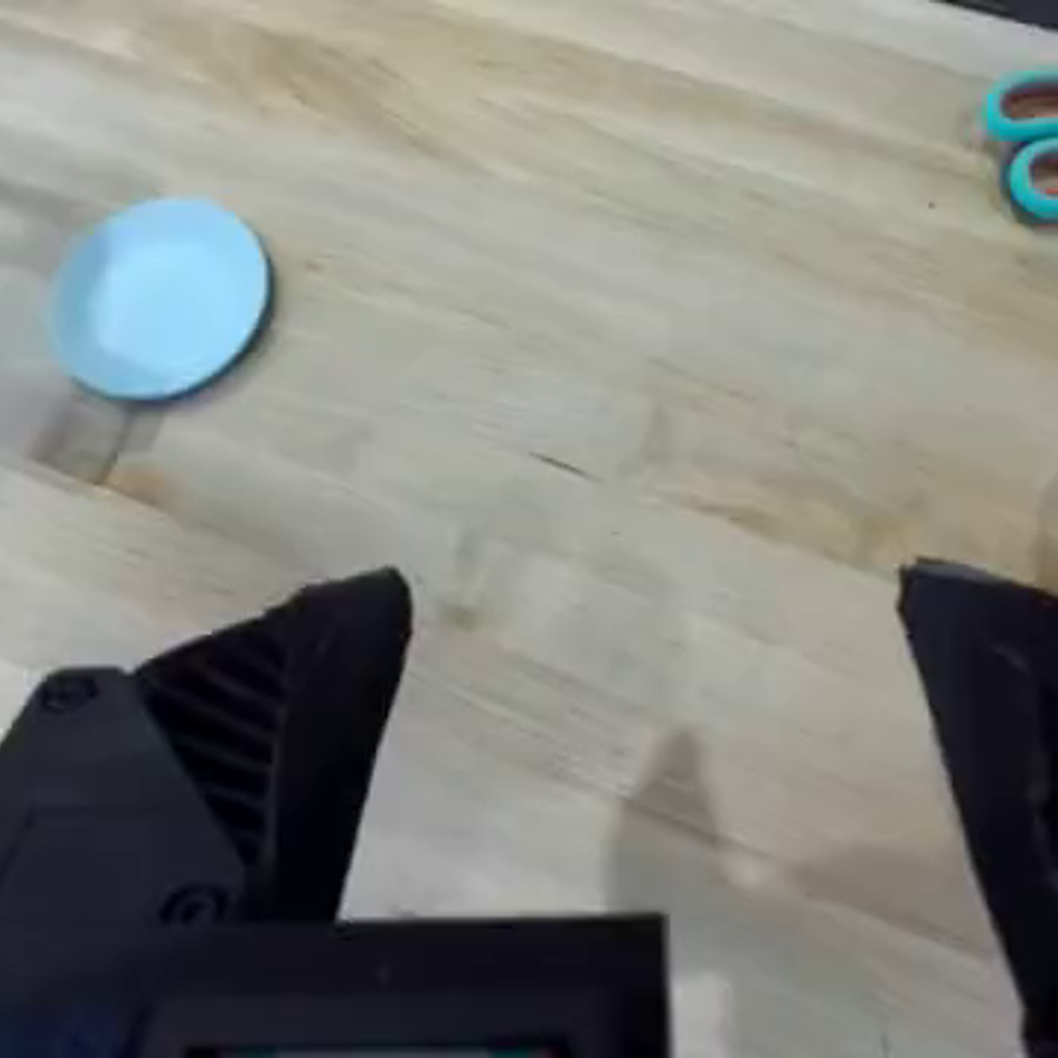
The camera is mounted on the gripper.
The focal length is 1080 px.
Q: I'd like to know the width of the teal plate at x=160, y=292. Report lengths in mm. A rough figure will do. Spell it out.
A: One hundred fifteen millimetres.
